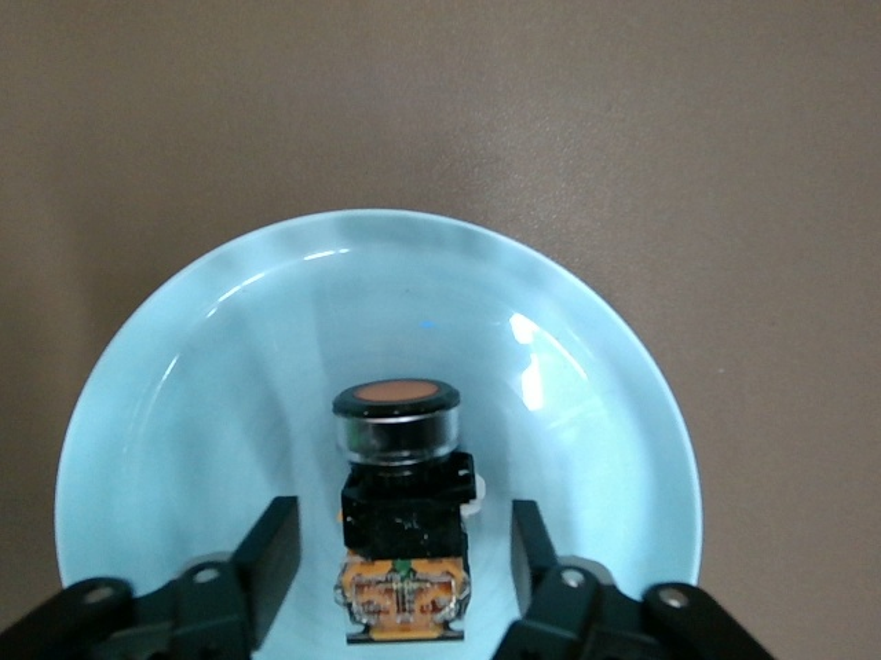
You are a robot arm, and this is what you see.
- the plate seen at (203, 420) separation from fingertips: 7.1 cm
